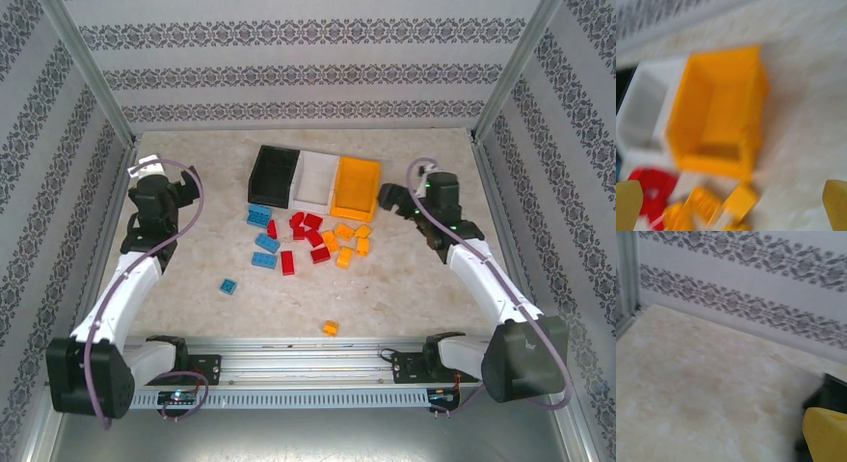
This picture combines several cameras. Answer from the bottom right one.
Horizontally, the black bin seen at column 843, row 394 is offset from the gripper to the right.
Counting only the direction the gripper points, the black bin seen at column 843, row 394 is ahead of the jaw tips by 219 millimeters.
